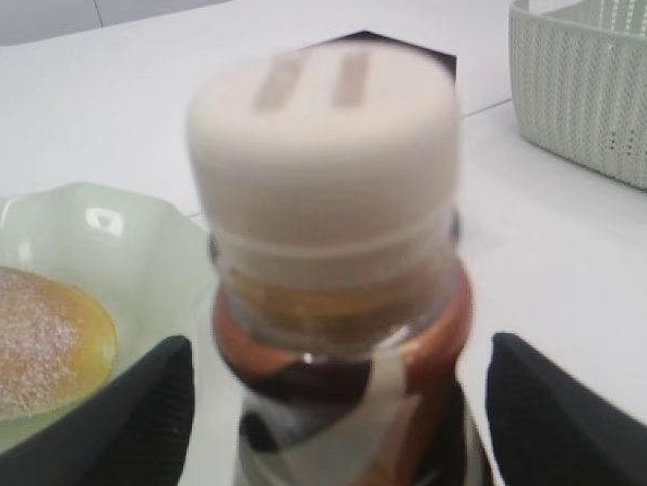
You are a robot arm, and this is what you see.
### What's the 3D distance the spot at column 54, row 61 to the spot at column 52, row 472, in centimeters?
74.8

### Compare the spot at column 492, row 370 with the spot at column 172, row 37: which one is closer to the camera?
spot at column 492, row 370

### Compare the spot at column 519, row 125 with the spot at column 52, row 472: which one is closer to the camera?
spot at column 52, row 472

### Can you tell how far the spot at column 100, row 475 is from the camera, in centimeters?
7.8

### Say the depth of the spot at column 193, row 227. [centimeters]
25.9

